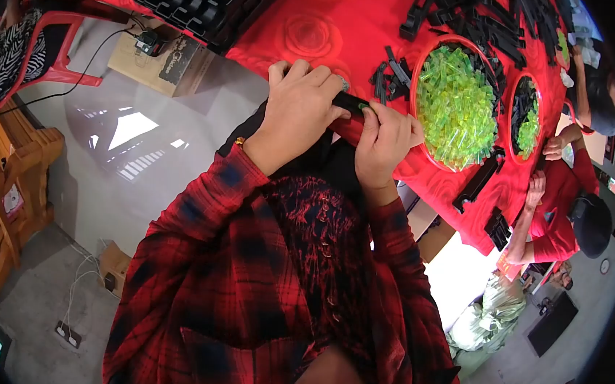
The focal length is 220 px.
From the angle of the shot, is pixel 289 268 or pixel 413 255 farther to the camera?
pixel 413 255

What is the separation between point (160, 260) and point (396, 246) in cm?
33.9

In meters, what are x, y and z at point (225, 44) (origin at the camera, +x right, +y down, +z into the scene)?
(-0.104, -0.193, 0.232)

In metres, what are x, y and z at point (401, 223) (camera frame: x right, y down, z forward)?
(0.155, 0.052, 0.341)

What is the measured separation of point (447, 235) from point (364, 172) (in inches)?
39.72

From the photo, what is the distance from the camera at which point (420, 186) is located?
0.414 meters

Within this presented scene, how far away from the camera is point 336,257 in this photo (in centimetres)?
27.1

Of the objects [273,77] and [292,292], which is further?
[273,77]

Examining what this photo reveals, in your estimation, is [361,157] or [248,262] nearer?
[248,262]

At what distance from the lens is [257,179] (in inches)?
10.22

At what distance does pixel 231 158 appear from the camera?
0.254 metres

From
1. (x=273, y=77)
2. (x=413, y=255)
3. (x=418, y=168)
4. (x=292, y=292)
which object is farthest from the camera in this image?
(x=418, y=168)

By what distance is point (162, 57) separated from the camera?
478 mm

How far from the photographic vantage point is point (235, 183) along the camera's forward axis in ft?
0.845

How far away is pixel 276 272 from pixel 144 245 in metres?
0.176

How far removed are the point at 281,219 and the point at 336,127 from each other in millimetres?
176

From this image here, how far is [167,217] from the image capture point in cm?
25.3

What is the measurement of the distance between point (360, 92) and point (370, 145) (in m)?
0.090

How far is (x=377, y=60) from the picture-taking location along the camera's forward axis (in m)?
0.293

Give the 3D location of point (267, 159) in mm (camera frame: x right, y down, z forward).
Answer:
(-47, -38, 260)

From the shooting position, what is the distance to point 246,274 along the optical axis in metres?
0.181

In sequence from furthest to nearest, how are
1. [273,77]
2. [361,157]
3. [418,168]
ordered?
[418,168]
[361,157]
[273,77]

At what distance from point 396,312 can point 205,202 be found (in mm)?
256
